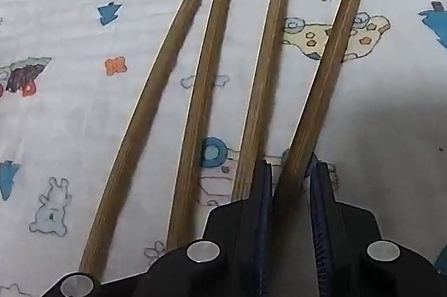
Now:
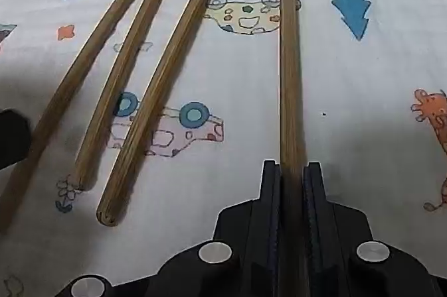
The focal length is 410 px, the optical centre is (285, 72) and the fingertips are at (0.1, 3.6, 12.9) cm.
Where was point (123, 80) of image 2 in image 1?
[204, 122]
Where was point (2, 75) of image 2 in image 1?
[46, 119]
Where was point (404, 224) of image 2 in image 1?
out of view
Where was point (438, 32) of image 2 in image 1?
out of view
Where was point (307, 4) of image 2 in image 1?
[396, 24]
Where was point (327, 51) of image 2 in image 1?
[430, 77]
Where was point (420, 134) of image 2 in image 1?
out of view
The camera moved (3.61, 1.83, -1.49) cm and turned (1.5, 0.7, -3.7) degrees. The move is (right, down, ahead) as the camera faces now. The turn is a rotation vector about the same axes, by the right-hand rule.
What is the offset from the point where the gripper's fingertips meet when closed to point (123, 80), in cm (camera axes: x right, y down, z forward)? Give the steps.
Match in image 1: (204, 122)
Lens distortion: too large to triangulate
Depth by eye ≈ 17.0 cm
Right of the camera ≈ -7.1 cm
Down from the camera ≈ 0.3 cm
Offset = (right, down, depth) - fingertips = (-7.1, 0.3, 17.0) - (0.1, 3.6, 12.9) = (-7.2, -3.3, 4.1) cm
Between the fingers? no
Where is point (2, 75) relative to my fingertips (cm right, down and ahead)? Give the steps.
Match in image 1: (46, 119)
Lens distortion: too large to triangulate
Depth by eye ≈ 18.6 cm
Right of the camera ≈ -15.5 cm
Down from the camera ≈ 0.2 cm
Offset = (right, down, depth) - fingertips = (-15.5, 0.2, 18.6) - (0.1, 3.6, 12.9) = (-15.6, -3.4, 5.7) cm
Between the fingers? no
